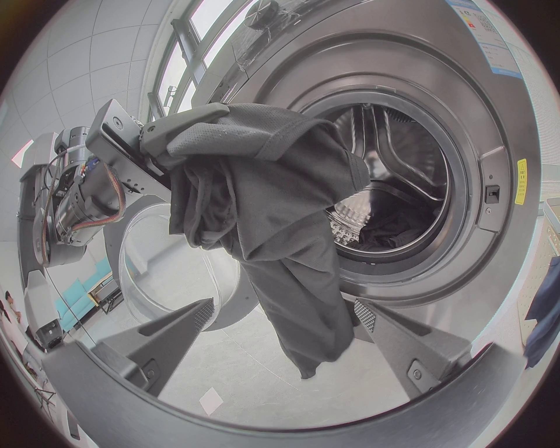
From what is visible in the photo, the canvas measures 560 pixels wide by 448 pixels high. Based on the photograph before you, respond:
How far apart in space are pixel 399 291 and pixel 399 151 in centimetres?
35.7

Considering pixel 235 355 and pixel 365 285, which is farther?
pixel 235 355

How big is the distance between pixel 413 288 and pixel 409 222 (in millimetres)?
175

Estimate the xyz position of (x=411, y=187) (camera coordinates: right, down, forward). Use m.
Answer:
(0.381, -0.105, 0.351)

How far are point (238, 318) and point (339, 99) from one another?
50.0 centimetres

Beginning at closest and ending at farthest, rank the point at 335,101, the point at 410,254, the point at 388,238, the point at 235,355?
1. the point at 335,101
2. the point at 410,254
3. the point at 388,238
4. the point at 235,355

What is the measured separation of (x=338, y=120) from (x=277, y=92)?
307mm

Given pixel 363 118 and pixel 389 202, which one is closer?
pixel 363 118

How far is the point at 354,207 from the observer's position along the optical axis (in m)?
0.509

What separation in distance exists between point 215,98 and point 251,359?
0.758m

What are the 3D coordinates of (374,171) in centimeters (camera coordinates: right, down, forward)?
(27.7, -15.4, 39.0)

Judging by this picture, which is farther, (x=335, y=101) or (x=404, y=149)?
(x=404, y=149)

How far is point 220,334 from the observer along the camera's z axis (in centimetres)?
56.4

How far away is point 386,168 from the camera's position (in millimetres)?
364

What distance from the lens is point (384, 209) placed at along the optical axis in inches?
17.19

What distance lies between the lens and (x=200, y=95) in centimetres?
25.1

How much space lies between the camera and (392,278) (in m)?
0.222

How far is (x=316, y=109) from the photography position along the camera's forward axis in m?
0.165

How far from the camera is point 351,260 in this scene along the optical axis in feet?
1.058

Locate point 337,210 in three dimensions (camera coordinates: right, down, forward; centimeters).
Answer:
(21.8, -5.1, 56.0)

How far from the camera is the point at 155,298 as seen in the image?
29.6cm

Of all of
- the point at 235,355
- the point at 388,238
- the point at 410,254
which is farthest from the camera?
the point at 235,355

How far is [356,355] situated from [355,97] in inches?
21.96
